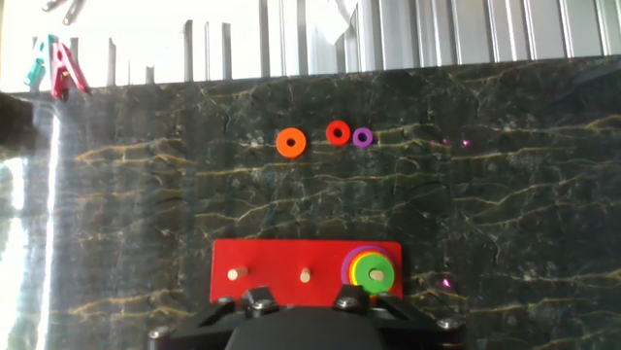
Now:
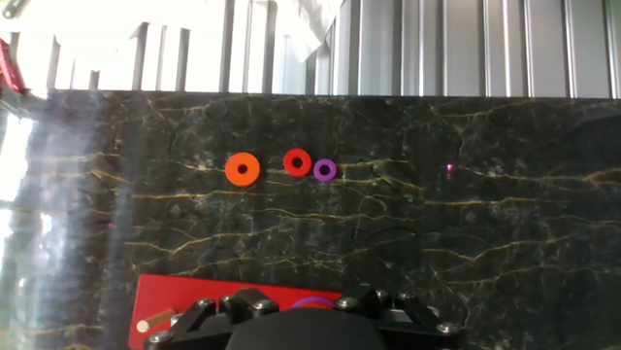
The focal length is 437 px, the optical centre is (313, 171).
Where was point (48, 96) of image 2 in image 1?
[110, 93]
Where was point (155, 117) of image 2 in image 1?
[209, 103]
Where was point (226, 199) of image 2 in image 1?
[279, 170]
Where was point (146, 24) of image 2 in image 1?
[190, 22]
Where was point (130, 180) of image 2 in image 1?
[193, 160]
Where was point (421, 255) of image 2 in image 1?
[453, 204]
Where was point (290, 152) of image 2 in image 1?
[331, 124]
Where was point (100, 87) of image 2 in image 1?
[156, 80]
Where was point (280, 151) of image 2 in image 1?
[322, 124]
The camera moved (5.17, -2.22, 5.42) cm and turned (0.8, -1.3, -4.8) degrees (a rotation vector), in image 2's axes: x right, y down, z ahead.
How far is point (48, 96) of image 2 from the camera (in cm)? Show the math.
Match in image 1: (110, 93)
Lens distortion: small
Corrected for the turn = (110, 93) rotated by (-0.8, 1.3, 4.8) degrees = (129, 84)
Parallax in x = 129 − 48 = 81 px
Pixels from centre = 129 − 313 = -184 px
Depth = (focal length × move right − pixels from centre × move ahead) ÷ parallax = (437 × 5.17 − (-184) × 5.42) ÷ 81 = (2259.29 − (-997.28)) ÷ 81 = 3256.57 ÷ 81 = 40.2 cm
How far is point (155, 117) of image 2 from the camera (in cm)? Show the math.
Match in image 1: (209, 103)
Lens distortion: small
Corrected for the turn = (209, 103) rotated by (-0.8, 1.3, 4.8) degrees = (225, 102)
Parallax in x = 225 − 155 = 70 px
Pixels from centre = 225 − 313 = -88 px
Depth = (focal length × move right − pixels from centre × move ahead) ÷ parallax = (437 × 5.17 − (-88) × 5.42) ÷ 70 = (2259.29 − (-476.96)) ÷ 70 = 2736.25 ÷ 70 = 39.1 cm
